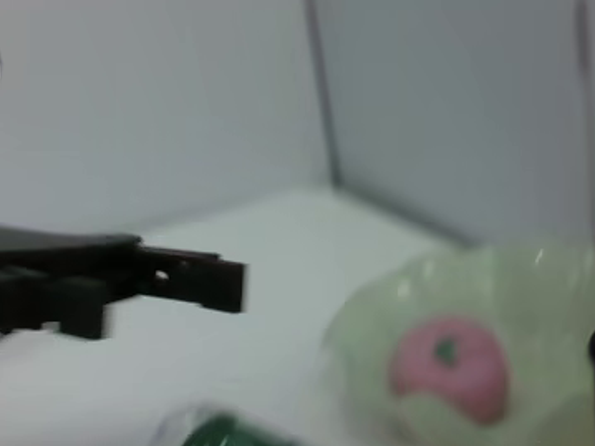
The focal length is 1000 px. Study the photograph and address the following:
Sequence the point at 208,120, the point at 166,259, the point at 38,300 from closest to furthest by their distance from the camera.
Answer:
the point at 38,300 < the point at 166,259 < the point at 208,120

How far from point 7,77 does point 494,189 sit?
0.427m

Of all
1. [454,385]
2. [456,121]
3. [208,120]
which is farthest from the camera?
[208,120]

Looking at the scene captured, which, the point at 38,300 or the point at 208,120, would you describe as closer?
the point at 38,300

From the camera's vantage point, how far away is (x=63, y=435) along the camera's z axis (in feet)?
1.987

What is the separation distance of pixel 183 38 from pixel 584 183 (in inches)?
16.56

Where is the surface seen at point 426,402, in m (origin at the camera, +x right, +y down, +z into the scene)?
(0.062, 0.086, 0.485)

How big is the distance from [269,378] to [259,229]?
28.0 cm

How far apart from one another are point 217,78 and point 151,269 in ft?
1.629

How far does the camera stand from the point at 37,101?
34.65 inches

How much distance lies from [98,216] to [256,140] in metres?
0.167

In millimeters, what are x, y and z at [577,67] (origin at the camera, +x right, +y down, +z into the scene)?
(173, -96, 617)

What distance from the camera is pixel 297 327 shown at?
0.702m

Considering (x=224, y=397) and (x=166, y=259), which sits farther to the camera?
(x=224, y=397)

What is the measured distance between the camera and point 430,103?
2.624 feet

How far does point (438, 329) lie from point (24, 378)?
0.291 m

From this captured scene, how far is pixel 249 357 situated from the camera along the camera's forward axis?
669 millimetres

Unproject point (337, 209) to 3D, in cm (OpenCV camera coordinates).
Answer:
(3.7, -1.2, 92.2)

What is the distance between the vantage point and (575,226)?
0.666 metres

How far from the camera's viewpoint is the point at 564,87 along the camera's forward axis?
635 mm

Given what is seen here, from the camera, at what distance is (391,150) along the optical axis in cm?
88.9

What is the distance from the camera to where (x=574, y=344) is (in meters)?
0.613

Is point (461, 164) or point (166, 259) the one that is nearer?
point (166, 259)
